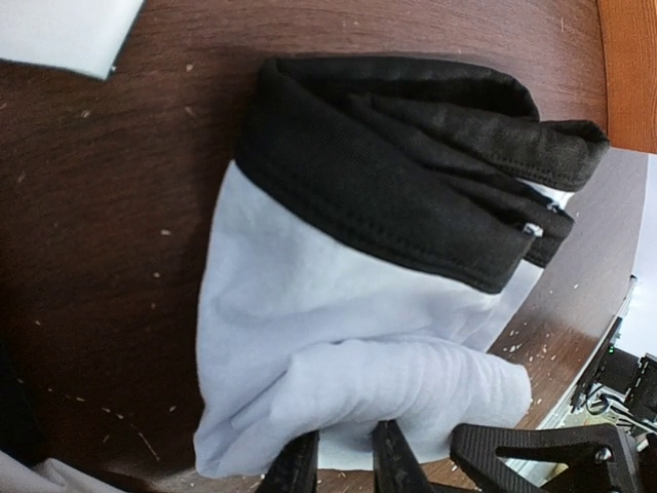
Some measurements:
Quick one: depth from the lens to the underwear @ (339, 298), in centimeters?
Estimated at 8.1 cm.

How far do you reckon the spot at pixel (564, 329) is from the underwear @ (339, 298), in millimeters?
~251 mm

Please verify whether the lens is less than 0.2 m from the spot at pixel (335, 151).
yes

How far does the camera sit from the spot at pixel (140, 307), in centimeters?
I'd say 6.6 cm.

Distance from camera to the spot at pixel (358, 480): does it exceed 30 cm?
no

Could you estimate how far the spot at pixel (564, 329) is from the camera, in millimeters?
I'd say 241 mm.

